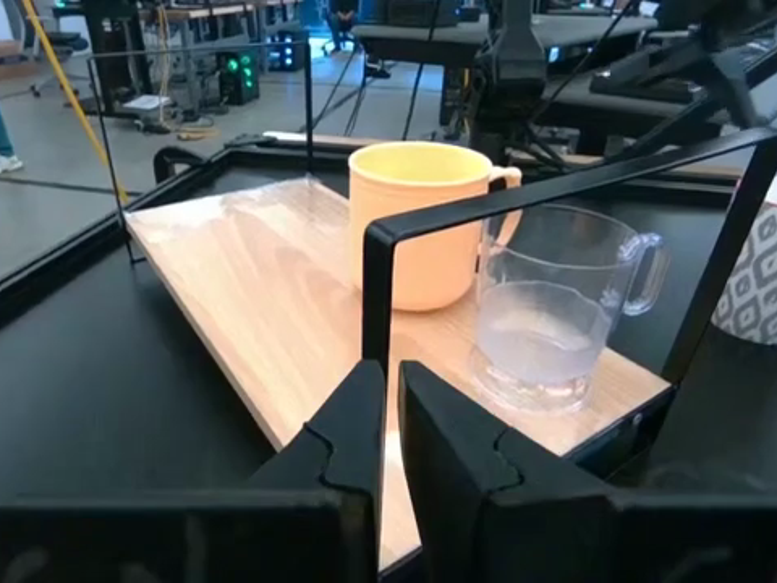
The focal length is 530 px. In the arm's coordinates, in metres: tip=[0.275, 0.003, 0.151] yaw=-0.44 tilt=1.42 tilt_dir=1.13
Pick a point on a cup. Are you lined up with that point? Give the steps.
Cup: at (559, 269)
Going straight down, the gripper lands: below the picture
Offset right in the picture ≈ 0.085 m
Offset up in the picture ≈ 0.121 m
Picture right, in the arm's axes = (cos(yaw), sin(yaw)) = (cos(-0.44), sin(-0.44)) = (0.905, -0.426)
Picture up, in the arm's axes = (-sin(yaw), cos(yaw)) = (0.426, 0.905)
Move = offset right × picture right + offset up × picture up = 0.085 × (0.905, -0.426) + 0.121 × (0.426, 0.905) = (0.128, 0.073) m
Target = tip + move = (0.275, 0.003) + (0.128, 0.073) = (0.403, 0.076) m
Distance to move = √(0.128² + 0.073²) = 0.147 m
Lined up (within 0.02 m)? 0.147 ≥ 0.02, so no
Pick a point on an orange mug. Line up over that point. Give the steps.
Orange mug: at (437, 274)
Going straight down, the gripper lands: below the picture
Offset right in the picture ≈ 0.049 m
Offset up in the picture ≈ 0.203 m
Picture right, in the arm's axes = (cos(yaw), sin(yaw)) = (cos(-0.44), sin(-0.44)) = (0.905, -0.426)
Picture up, in the arm's axes = (-sin(yaw), cos(yaw)) = (0.426, 0.905)
Move = offset right × picture right + offset up × picture up = 0.049 × (0.905, -0.426) + 0.203 × (0.426, 0.905) = (0.131, 0.163) m
Target = tip + move = (0.275, 0.003) + (0.131, 0.163) = (0.406, 0.166) m
Distance to move = √(0.131² + 0.163²) = 0.209 m
Lined up before moving (within 0.02 m)? 0.209 ≥ 0.02, so no
